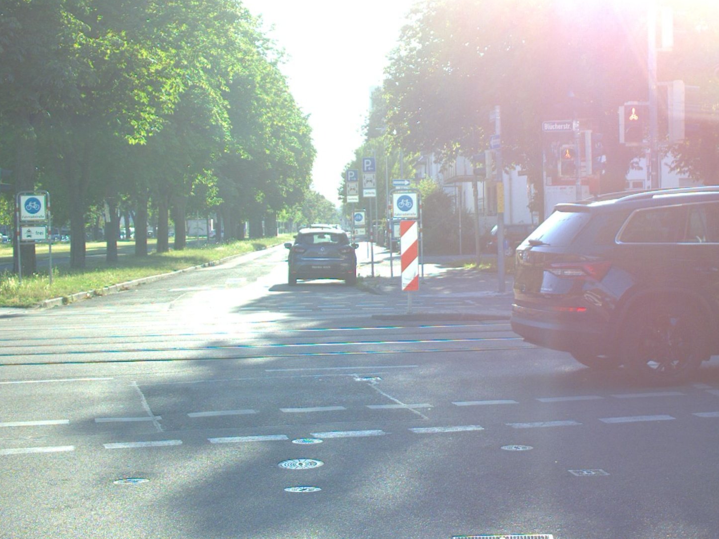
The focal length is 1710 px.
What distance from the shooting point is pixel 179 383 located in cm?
1554

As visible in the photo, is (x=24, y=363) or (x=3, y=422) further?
(x=24, y=363)

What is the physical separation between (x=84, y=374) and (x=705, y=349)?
597cm

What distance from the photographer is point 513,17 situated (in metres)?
43.5

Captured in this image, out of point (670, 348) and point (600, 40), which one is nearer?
point (670, 348)

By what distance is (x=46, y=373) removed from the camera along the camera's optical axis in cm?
1664

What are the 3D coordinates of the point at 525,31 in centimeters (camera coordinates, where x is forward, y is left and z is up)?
(4282, -417, 595)

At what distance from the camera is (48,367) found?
17.3 meters

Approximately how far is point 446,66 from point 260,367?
30758mm

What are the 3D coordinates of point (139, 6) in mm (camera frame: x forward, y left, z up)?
(46032, 5917, 7036)

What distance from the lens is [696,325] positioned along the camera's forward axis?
14265mm

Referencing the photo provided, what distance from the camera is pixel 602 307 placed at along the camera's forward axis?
1436cm

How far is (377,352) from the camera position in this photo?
18235 millimetres

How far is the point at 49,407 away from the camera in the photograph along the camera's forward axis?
45.9 feet

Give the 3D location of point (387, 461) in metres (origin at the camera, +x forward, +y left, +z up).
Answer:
(10.78, -0.18, -1.20)

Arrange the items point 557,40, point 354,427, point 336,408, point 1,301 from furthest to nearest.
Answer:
point 557,40 → point 1,301 → point 336,408 → point 354,427

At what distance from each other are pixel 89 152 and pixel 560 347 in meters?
47.9

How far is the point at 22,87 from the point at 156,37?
28.1 ft

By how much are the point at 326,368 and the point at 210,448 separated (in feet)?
17.1

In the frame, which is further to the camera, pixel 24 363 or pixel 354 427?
pixel 24 363

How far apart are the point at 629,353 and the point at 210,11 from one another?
3615cm

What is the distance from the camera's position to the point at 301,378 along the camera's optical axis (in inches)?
617

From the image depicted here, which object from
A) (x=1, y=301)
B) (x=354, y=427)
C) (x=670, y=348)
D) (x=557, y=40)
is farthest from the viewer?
(x=557, y=40)
